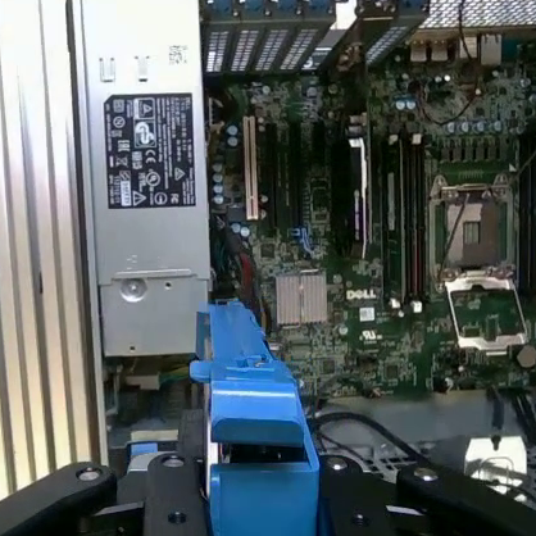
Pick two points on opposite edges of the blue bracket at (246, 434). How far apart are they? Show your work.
Real size ≈ 2.0 cm
Edge pixels: (211, 439), (305, 426)
Apparent size = √((305 − 211)² + (439 − 426)²) = 95 px
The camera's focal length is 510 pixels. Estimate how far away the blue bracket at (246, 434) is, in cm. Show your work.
Distance = focal length × real size / apparent size = 510 × 2.0 / 95 = 10.7 cm
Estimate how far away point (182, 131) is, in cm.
29.5
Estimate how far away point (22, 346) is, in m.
0.484
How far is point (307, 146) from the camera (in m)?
0.446
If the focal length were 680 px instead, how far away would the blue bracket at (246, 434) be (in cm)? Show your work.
Distance = focal length × real size / apparent size = 680 × 2.0 / 95 = 14.3 cm
